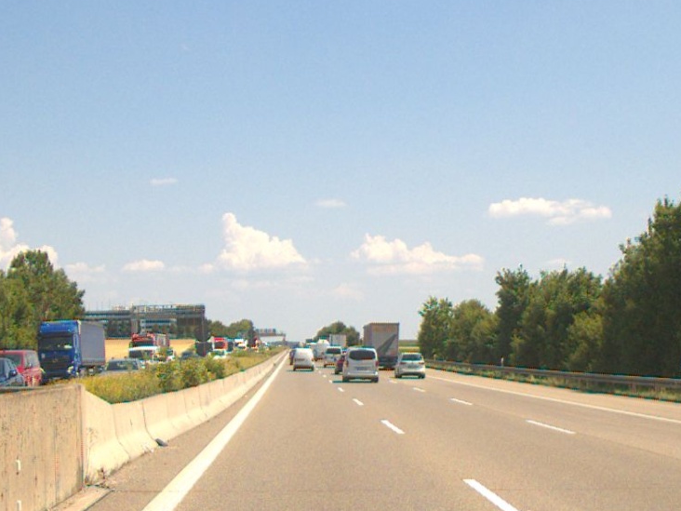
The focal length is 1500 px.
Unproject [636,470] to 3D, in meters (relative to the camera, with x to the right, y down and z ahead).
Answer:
(4.09, 2.83, 20.65)

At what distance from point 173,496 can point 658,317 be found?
54.5 metres

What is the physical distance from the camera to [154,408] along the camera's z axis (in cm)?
2637

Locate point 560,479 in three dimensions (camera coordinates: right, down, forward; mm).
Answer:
(2815, 2738, 19130)

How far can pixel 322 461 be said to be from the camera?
22314mm

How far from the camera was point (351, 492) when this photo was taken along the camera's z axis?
56.4 ft

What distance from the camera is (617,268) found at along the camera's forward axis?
79559 millimetres

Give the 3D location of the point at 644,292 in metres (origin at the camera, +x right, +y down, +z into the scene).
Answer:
(14.51, 1.70, 71.86)

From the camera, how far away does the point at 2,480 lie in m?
12.0

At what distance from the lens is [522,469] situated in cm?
2082

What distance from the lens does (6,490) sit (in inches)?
478

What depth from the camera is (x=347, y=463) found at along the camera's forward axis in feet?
71.1

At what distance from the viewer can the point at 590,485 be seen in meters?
18.3
